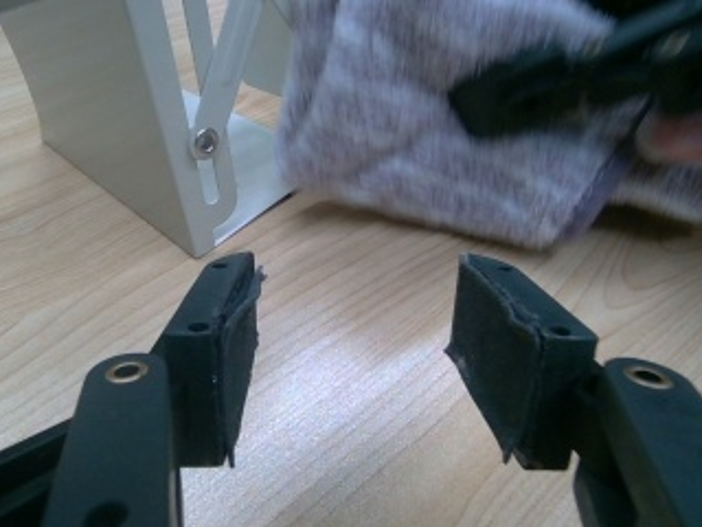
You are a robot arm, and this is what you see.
Which is more close to camera, the cloth at (457, 132) or point (108, 25)?
Point (108, 25)
Which is more close to camera, point (80, 174) or point (670, 337)?
Point (670, 337)
Which is more close to camera, point (354, 121) or point (108, 400)?
Point (108, 400)
What is the Euclidean distance between point (354, 121) and the cloth at (457, 132)?
38 millimeters
Now find how far point (698, 337) is from point (108, 25).
218 millimeters
What's the z-distance of point (698, 337) from the camera?
171 millimeters
